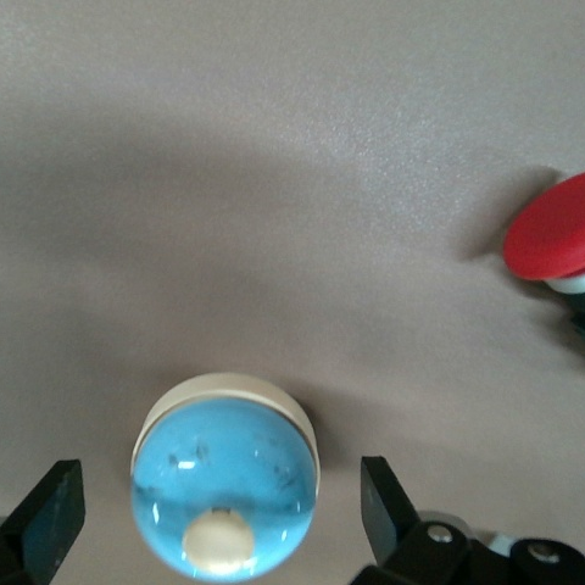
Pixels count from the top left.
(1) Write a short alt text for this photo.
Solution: A robot gripper hovers over a pale surface with a shiny blue domed object between its jaws and a red round-topped object off to the side.
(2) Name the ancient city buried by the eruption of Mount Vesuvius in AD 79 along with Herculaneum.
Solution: Pompeii
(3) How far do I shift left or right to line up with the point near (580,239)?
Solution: 96 mm to the right.
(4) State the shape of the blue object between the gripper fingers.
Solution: It is rounded, like a dome or ball.
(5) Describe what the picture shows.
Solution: Seen from above, a glossy blue dome with a cream rim sits between two black gripper fingers on a greyish-beige surface, while a red disc-topped object is partly cut off at the right edge.
